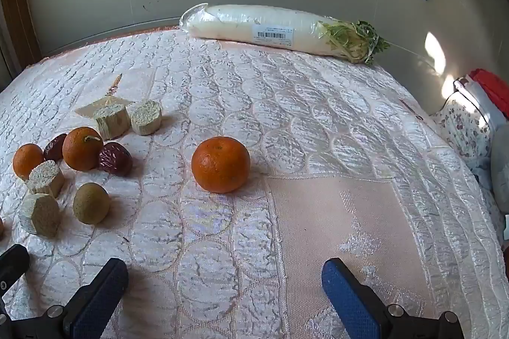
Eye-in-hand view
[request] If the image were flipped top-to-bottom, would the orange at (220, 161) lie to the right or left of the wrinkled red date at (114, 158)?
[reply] Right.
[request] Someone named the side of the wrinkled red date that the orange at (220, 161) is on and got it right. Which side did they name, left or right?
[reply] Right.
